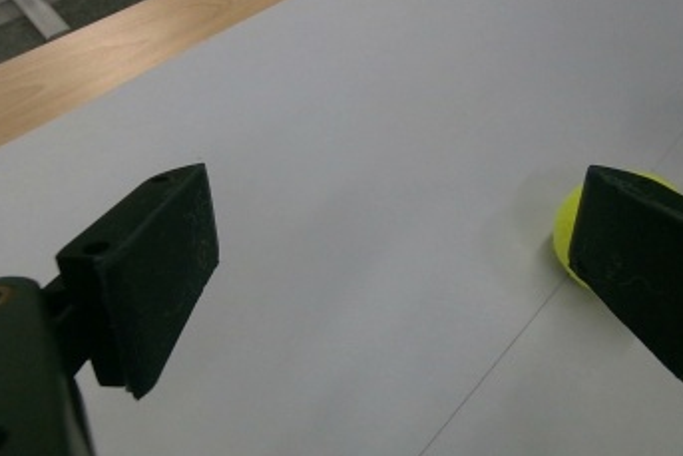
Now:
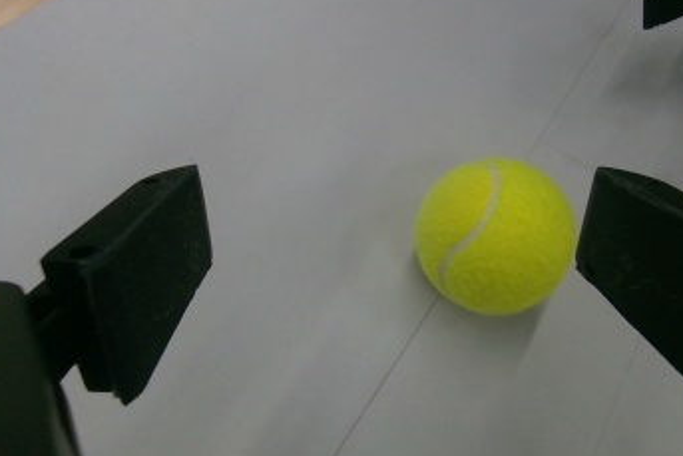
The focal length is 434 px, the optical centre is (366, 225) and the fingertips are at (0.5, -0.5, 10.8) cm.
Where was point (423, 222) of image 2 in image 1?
[560, 217]
